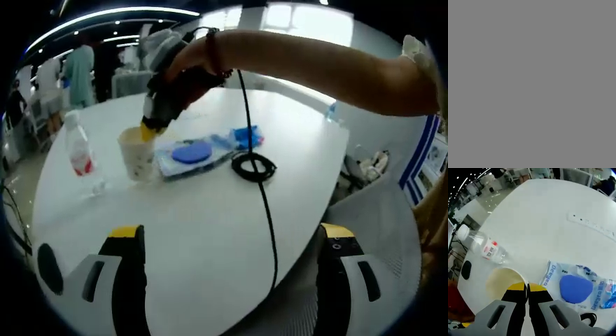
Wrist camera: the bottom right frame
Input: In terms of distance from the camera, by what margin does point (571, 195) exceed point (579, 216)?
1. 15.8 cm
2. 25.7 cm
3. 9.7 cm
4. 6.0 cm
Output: 4
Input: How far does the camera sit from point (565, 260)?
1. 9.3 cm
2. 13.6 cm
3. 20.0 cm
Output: 3
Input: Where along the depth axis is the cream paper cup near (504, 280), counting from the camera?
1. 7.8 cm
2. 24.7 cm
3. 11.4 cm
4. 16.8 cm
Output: 3
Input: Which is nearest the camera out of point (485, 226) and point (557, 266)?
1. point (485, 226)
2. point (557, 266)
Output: 2
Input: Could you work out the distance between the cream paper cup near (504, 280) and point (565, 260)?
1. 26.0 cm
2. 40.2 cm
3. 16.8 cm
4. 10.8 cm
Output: 3
